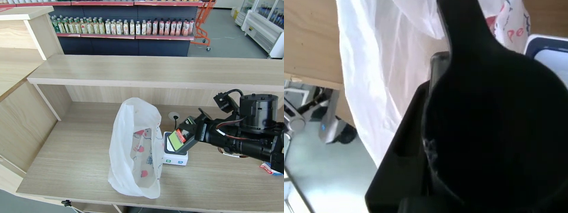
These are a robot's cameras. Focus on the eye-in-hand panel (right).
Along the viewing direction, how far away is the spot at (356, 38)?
9.6 in
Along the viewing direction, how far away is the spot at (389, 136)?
11.4 in
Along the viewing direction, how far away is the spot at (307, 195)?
98.2 in
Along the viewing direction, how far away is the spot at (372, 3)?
9.3 in
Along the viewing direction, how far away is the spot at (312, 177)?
97.9 in
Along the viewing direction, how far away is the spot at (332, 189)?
86.5 in
